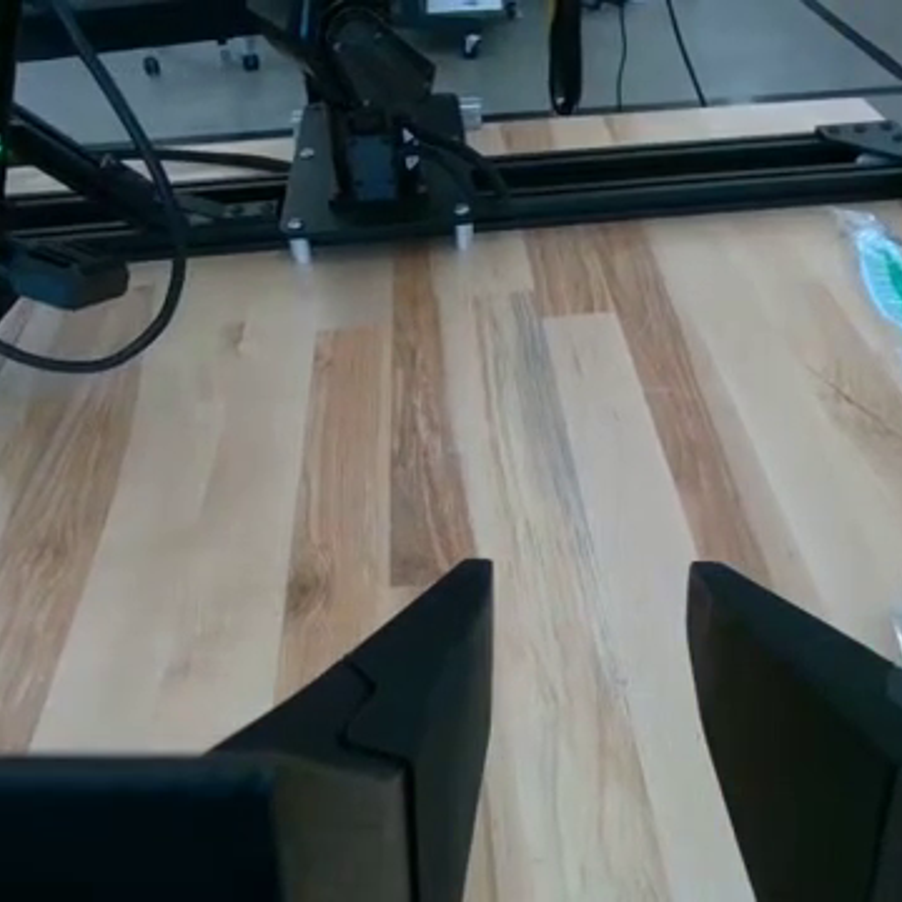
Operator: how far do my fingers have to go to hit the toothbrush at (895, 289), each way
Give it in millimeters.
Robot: 104mm right, 16mm up and 151mm forward, gripper frame.
